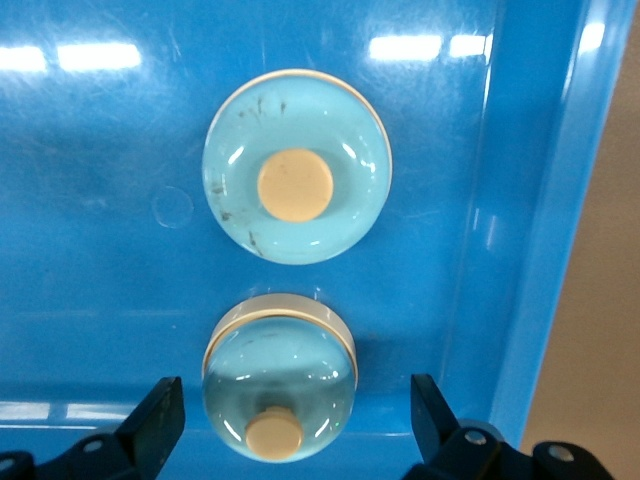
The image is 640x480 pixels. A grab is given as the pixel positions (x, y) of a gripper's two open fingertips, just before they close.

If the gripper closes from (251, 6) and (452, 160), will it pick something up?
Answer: No

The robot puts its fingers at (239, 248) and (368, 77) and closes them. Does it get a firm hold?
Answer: Yes

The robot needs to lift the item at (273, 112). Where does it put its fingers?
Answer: [[183, 120], [406, 213]]

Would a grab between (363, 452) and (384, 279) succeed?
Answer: No

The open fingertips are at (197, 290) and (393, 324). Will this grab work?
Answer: No

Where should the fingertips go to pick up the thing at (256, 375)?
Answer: [[194, 344], [371, 387]]

